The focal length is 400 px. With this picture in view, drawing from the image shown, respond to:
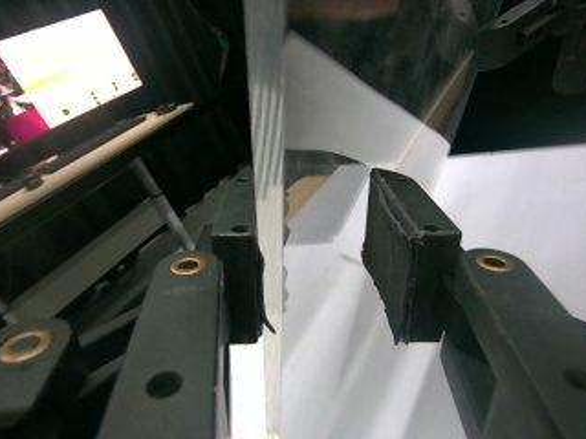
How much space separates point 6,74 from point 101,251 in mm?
779

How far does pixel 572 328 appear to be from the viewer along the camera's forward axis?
0.06 meters

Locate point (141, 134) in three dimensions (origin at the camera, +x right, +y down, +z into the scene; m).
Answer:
(-0.518, -0.291, 1.362)

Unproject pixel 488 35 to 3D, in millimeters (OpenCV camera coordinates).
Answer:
(98, -92, 198)

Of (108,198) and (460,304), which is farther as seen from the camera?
(108,198)

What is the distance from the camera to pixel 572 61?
0.842ft

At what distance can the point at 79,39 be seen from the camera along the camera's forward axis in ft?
5.40

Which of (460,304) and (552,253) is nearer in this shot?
(460,304)

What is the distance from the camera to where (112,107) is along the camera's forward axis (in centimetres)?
195.0

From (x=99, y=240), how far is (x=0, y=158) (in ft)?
1.62

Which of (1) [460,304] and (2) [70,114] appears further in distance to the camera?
(2) [70,114]

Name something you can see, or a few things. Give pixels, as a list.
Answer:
- sheet (273, 227)

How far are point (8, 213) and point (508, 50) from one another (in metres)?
1.23

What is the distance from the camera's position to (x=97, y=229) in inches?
79.18

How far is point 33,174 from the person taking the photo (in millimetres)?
1402

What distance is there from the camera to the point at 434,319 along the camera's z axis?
0.09 m

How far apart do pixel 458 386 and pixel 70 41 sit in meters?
1.96

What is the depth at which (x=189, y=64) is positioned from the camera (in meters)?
2.44
